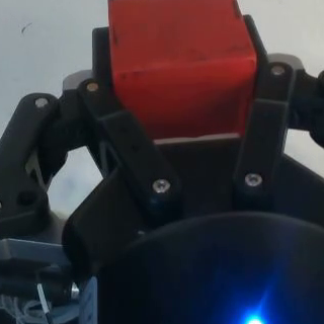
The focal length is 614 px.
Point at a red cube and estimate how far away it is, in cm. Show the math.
Position in the image: (179, 49)
Endpoints: (112, 69), (256, 58)
Size in pixels = sqrt((256 - 112)^2 + (69 - 58)^2) = 144 px
Real size ≈ 4.1 cm
Distance = focal length * real size / size in pixels = 614 * 4.1 / 144 = 17.5 cm
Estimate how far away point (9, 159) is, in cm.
16.6
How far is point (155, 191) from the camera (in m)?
0.135
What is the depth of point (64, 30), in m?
0.600
